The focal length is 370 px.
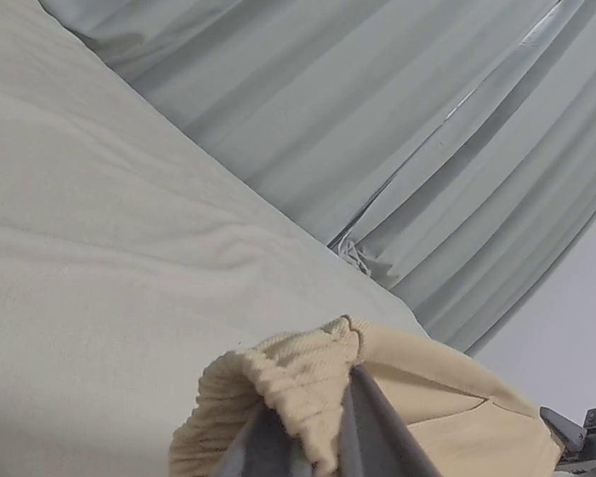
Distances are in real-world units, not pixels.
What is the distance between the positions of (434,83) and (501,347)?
1648 mm

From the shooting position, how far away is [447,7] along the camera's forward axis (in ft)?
3.19

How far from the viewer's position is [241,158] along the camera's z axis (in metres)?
1.09

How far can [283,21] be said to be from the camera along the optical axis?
88.6 cm

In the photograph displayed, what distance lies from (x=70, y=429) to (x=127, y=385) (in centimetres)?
6.2

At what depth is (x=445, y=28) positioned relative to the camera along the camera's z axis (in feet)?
3.31

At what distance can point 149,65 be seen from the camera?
873 mm

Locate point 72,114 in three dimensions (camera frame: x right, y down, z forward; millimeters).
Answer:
(-332, -168, 469)

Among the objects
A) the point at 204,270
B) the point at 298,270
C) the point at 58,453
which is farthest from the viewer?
the point at 298,270

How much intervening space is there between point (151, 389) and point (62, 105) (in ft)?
1.40

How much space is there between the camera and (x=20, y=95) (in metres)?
0.38

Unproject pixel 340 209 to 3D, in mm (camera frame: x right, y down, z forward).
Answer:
(149, -100, 1301)

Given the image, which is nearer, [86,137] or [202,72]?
[86,137]

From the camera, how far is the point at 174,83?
2.953ft

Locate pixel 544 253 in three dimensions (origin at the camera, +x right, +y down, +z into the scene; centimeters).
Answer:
(135.5, 12.5, 181.2)

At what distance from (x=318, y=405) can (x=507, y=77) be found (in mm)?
1488

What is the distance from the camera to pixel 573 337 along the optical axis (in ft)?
5.89

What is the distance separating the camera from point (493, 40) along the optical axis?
108.6cm

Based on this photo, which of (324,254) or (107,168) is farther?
(324,254)

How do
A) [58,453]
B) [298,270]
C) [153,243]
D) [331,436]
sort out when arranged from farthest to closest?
[298,270] > [153,243] > [58,453] > [331,436]

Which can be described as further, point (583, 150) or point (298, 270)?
point (583, 150)

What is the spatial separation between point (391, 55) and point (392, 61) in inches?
0.77

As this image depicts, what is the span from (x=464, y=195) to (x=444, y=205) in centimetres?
10.9
